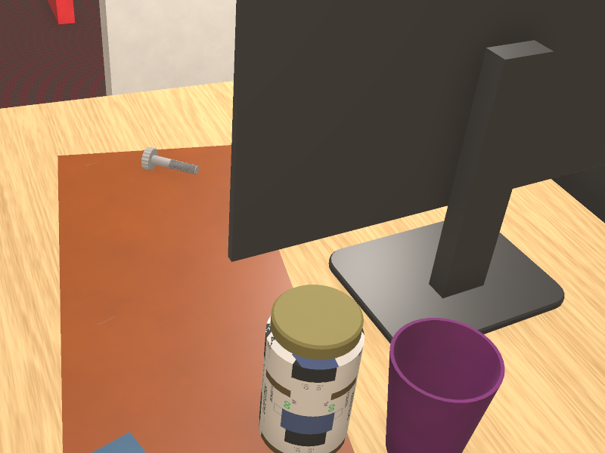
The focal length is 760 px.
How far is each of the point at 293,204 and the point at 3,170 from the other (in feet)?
1.511

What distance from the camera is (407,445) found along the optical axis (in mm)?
608

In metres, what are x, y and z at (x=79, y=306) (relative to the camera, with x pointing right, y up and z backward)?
(-0.222, -0.079, -0.757)

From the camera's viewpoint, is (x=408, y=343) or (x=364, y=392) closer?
(x=408, y=343)

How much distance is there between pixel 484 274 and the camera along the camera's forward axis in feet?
2.654

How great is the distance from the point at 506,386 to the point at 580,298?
0.175 m

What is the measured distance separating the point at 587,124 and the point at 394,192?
9.34 inches

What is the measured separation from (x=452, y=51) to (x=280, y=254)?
1.030ft

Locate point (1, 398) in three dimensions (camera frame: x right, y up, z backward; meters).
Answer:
(-0.261, -0.149, -0.659)

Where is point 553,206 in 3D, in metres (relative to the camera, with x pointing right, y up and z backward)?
(0.322, 0.026, -0.974)

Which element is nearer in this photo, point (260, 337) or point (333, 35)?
point (333, 35)

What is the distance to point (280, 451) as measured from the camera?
24.55 inches

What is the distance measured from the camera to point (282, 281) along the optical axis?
0.813 metres

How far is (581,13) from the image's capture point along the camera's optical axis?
0.688 meters

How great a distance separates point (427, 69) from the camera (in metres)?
0.637

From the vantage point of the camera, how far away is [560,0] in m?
0.665

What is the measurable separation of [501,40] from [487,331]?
0.290 meters

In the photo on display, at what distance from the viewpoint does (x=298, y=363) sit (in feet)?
1.834

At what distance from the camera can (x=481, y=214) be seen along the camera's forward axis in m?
0.745

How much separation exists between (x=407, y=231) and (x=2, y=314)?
1.465ft

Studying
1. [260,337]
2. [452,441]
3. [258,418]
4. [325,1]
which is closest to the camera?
[325,1]

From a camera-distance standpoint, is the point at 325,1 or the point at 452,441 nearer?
the point at 325,1

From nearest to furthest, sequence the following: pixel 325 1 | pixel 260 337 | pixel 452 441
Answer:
pixel 325 1
pixel 452 441
pixel 260 337
